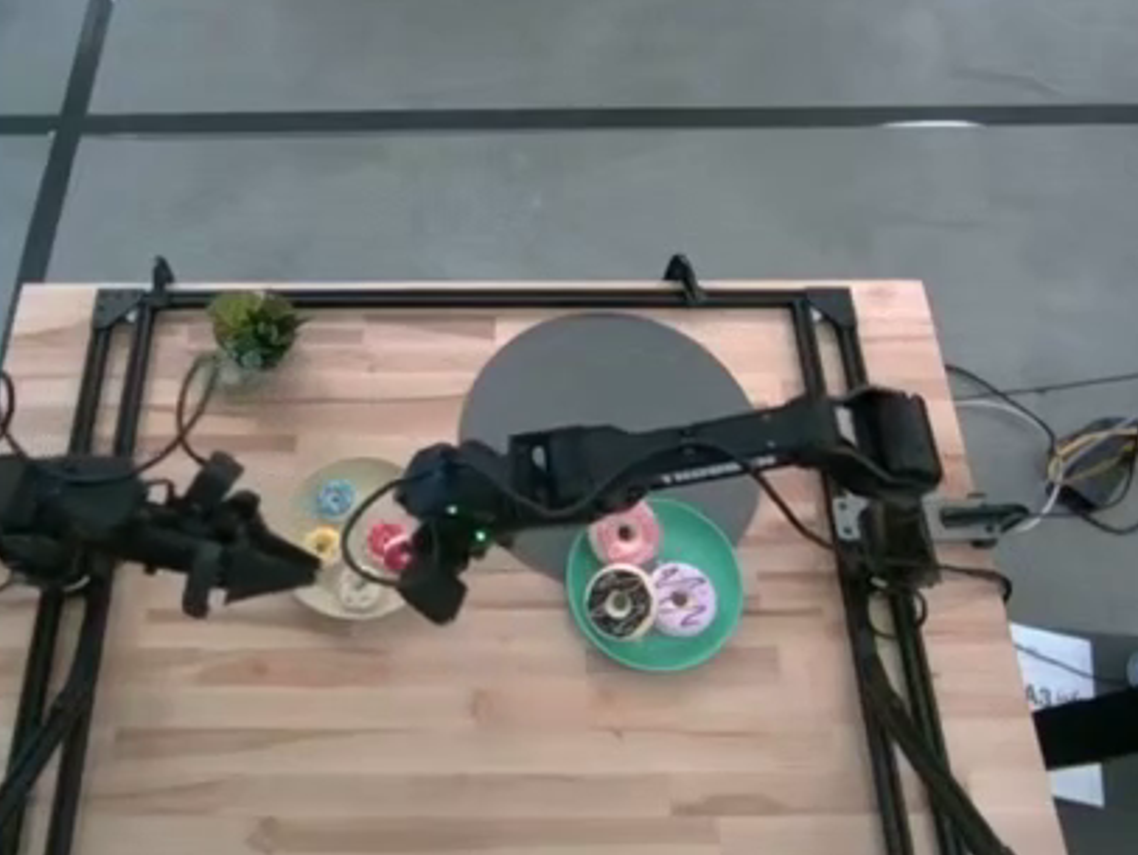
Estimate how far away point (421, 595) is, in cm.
80.4
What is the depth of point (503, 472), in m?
0.739
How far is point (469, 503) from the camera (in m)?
0.736
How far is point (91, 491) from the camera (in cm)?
70.3
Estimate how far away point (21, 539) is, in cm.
75.9
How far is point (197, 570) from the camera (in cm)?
70.7
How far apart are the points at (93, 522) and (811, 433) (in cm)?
55.3
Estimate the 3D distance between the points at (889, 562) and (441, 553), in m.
0.450
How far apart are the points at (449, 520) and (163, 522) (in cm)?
25.1
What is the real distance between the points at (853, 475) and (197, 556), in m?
0.512
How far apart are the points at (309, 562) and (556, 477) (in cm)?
24.8
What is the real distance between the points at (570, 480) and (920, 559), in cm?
41.3
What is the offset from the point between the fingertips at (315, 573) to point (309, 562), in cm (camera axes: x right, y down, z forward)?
-0.7, -0.8, 1.2
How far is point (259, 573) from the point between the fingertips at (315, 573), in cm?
5.3
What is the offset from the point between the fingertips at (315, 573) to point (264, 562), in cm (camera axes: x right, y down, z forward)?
-3.8, -1.5, -3.4
